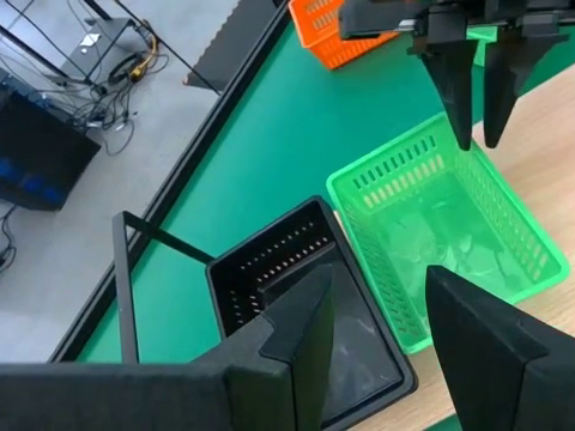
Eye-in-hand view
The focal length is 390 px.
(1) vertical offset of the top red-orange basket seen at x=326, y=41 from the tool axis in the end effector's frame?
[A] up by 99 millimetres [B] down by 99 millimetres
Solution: [A] up by 99 millimetres
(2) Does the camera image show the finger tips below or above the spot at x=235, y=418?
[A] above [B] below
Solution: [A] above
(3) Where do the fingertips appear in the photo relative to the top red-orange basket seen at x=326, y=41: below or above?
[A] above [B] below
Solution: [B] below
